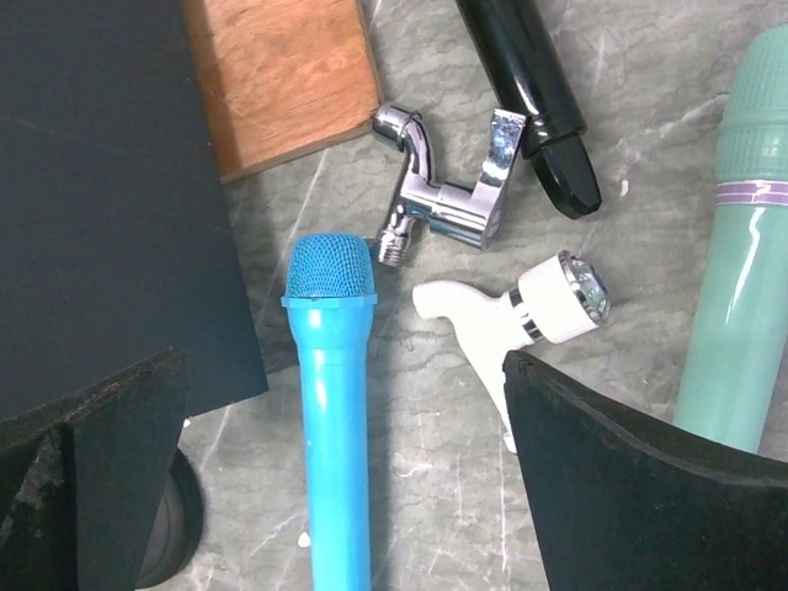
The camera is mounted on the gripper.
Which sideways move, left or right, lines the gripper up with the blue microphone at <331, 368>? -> left
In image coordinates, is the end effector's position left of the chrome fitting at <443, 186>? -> yes
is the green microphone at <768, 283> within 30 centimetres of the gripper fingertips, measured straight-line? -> yes
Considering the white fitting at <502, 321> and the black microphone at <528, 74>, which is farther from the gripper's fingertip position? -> the black microphone
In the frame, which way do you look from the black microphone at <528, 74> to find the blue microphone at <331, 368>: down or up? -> down
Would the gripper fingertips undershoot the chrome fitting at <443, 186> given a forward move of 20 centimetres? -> no
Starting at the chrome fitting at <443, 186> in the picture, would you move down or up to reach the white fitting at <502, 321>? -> down
